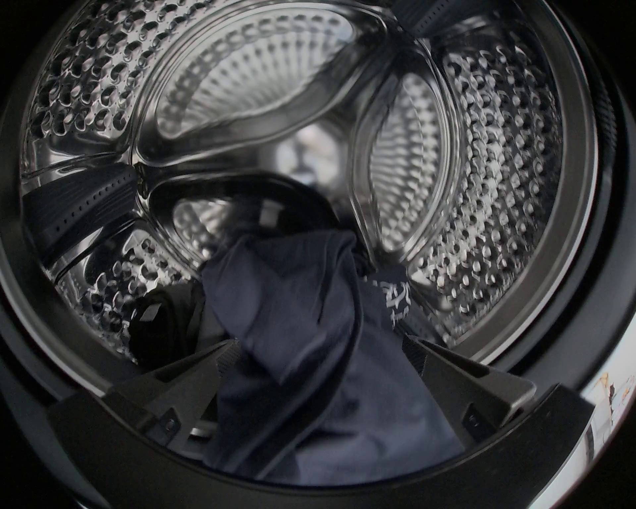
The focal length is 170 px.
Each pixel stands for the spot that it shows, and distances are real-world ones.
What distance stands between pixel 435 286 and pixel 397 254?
89 mm

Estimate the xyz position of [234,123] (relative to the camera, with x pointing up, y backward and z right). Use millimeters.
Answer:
(143, -149, -90)

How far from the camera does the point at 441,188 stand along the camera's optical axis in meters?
0.25

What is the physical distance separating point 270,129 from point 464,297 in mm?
336

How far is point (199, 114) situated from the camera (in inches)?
5.45

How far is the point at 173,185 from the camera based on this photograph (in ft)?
0.56

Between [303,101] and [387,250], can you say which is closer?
[303,101]

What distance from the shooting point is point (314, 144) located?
0.17 meters

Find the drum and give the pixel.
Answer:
(503, 166)

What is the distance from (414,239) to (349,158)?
20.5cm

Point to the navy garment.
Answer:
[298, 311]

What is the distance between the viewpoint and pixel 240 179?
182 millimetres

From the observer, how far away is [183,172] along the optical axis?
167 mm

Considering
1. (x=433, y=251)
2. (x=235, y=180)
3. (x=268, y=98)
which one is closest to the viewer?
(x=268, y=98)

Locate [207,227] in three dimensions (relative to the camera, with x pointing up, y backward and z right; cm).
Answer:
(3.7, -21.4, -15.3)

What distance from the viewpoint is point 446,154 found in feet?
0.75

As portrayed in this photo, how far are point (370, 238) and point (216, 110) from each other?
263 mm

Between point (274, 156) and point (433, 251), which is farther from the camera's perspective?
point (433, 251)

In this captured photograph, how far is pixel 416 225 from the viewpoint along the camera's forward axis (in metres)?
0.29
